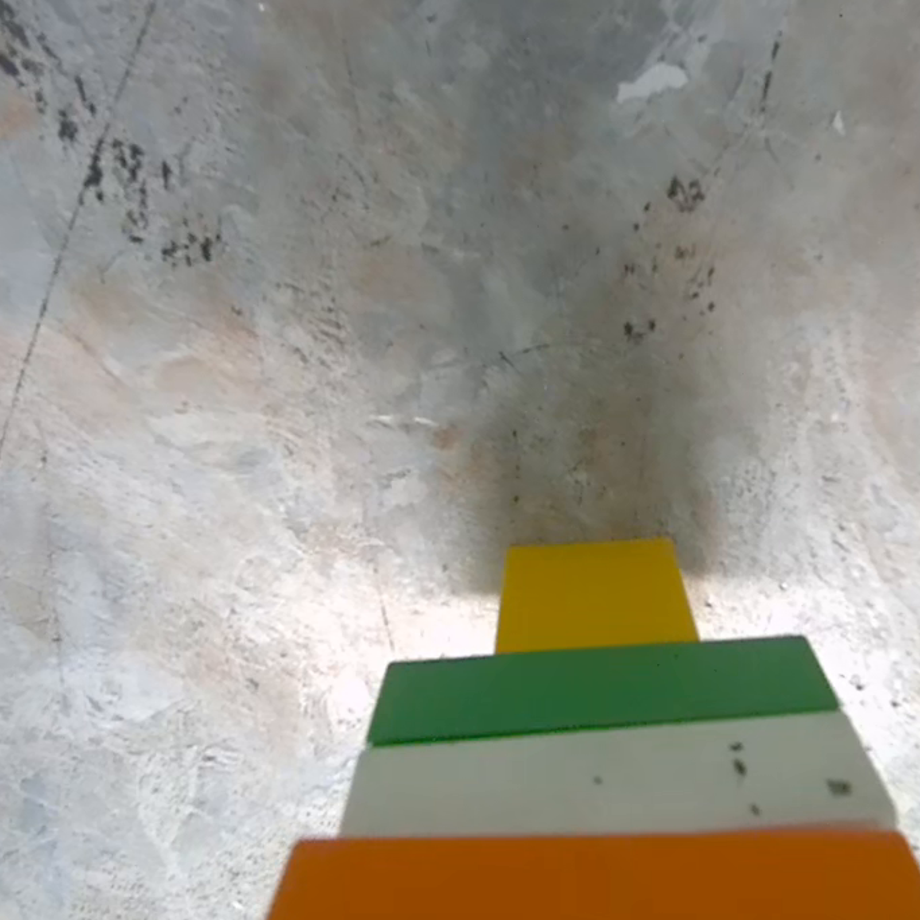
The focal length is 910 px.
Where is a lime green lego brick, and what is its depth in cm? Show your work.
Pixel: (604, 687)
Edges: (376, 704), (822, 671)
Size in pixels = √((822 − 376)² + (704 − 671)²) = 447 px
Real size ≈ 6.1 cm
Depth = focal length × real size / size in pixels = 910 × 6.1 / 447 = 12.4 cm
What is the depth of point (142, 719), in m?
0.185
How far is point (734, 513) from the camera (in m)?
0.178
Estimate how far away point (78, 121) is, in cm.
15.0
